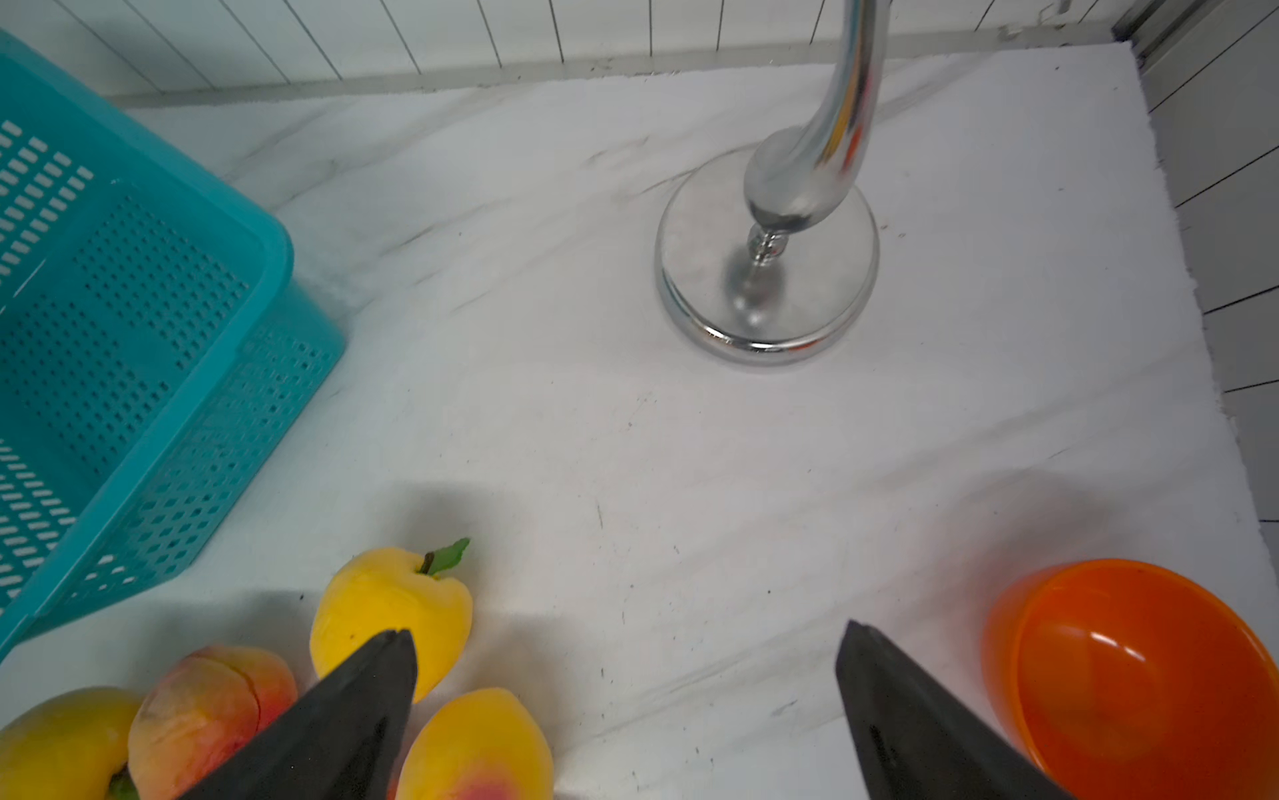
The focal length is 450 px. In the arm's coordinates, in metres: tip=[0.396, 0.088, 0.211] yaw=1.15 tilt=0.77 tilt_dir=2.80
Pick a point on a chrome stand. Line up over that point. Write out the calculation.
Chrome stand: pixel (766, 281)
Spot straight below the gripper: (648, 587)
Error right in the image ~ 0.078 m
Error up in the image ~ 0.175 m
Image right, in the arm's axes = (cos(yaw), sin(yaw)) = (cos(1.15), sin(1.15)) = (0.408, 0.913)
Image up, in the arm's axes = (-sin(yaw), cos(yaw)) = (-0.913, 0.408)
Move = error right * image right + error up * image up = 0.078 * (0.408, 0.913) + 0.175 * (-0.913, 0.408) = (-0.128, 0.143) m
Goal = tip + move = (0.396, 0.088) + (-0.128, 0.143) = (0.268, 0.231) m
Length of the move = sqrt((-0.128)**2 + 0.143**2) = 0.192 m
Lined up already (within 0.02 m)? 0.192 >= 0.02, so no
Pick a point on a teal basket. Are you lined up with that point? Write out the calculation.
Teal basket: pixel (170, 351)
Spot straight below the gripper: (648, 587)
Error right in the image ~ -0.365 m
Error up in the image ~ 0.154 m
Image right, in the arm's axes = (cos(yaw), sin(yaw)) = (cos(1.15), sin(1.15)) = (0.408, 0.913)
Image up, in the arm's axes = (-sin(yaw), cos(yaw)) = (-0.913, 0.408)
Move = error right * image right + error up * image up = -0.365 * (0.408, 0.913) + 0.154 * (-0.913, 0.408) = (-0.290, -0.270) m
Goal = tip + move = (0.396, 0.088) + (-0.290, -0.270) = (0.106, -0.182) m
Length of the move = sqrt((-0.290)**2 + (-0.270)**2) = 0.396 m
Lined up (within 0.02 m)? 0.396 >= 0.02, so no
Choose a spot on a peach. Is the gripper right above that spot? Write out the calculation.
Peach: pixel (228, 690)
Spot straight below the gripper: (648, 587)
Error right in the image ~ -0.227 m
Error up in the image ~ -0.049 m
Image right, in the arm's axes = (cos(yaw), sin(yaw)) = (cos(1.15), sin(1.15)) = (0.408, 0.913)
Image up, in the arm's axes = (-sin(yaw), cos(yaw)) = (-0.913, 0.408)
Move = error right * image right + error up * image up = -0.227 * (0.408, 0.913) + (-0.049) * (-0.913, 0.408) = (-0.048, -0.227) m
Goal = tip + move = (0.396, 0.088) + (-0.048, -0.227) = (0.348, -0.139) m
Length of the move = sqrt((-0.048)**2 + (-0.227)**2) = 0.232 m
Lined up (within 0.02 m)? 0.232 >= 0.02, so no
